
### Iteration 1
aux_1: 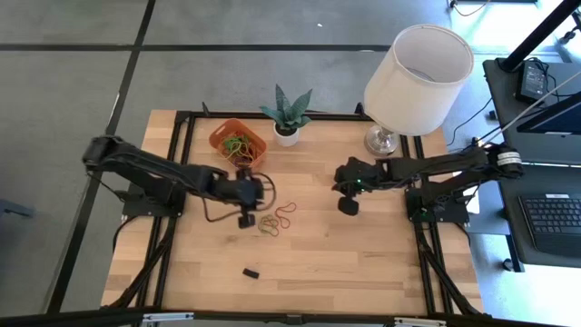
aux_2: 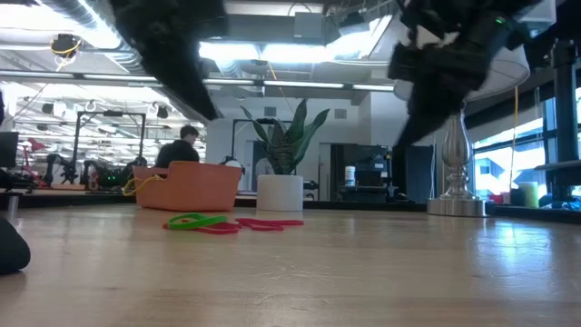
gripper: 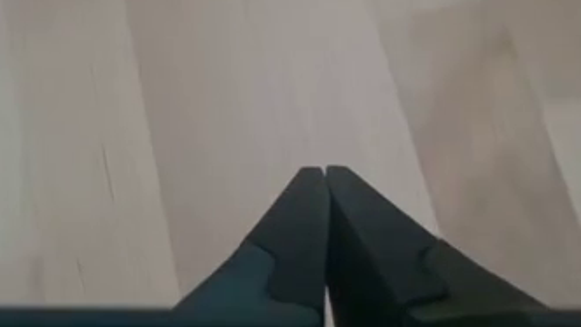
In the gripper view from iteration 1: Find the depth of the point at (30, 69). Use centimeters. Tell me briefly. 21.4 centimeters, roughly.

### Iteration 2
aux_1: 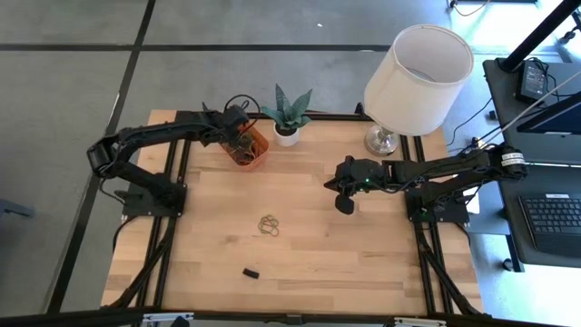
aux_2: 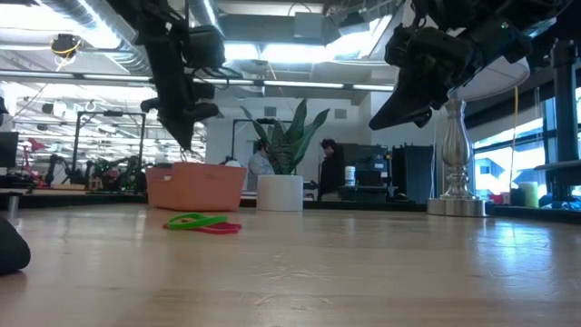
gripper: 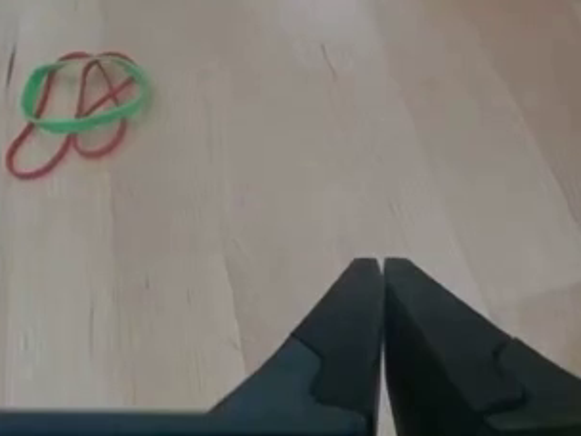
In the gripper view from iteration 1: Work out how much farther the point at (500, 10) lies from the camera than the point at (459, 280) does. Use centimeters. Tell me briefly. Depth difference is 14.9 centimeters.
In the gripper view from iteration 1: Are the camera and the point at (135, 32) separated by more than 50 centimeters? No
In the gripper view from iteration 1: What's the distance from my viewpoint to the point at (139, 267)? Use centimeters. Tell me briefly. It's 20.1 centimeters away.
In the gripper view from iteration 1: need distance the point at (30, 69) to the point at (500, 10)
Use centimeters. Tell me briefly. My estimate is 18.3 centimeters.
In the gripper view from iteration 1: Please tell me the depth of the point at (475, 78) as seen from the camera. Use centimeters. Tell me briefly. 21.3 centimeters from the camera.
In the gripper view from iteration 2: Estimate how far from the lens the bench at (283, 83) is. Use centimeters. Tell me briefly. The bench at (283, 83) sits about 30.1 centimeters away.
